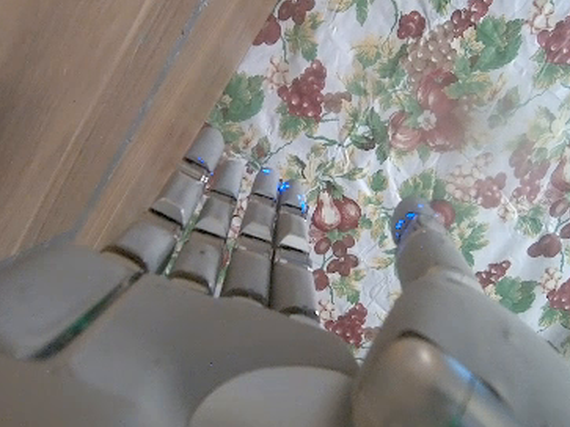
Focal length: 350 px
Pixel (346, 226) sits 650 mm from the camera.
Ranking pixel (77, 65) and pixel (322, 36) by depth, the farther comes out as pixel (322, 36).
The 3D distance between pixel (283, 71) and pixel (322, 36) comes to 82 mm.
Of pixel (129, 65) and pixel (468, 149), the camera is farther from pixel (468, 149).
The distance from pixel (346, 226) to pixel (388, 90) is 232 mm.
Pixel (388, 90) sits 587 mm from the camera.
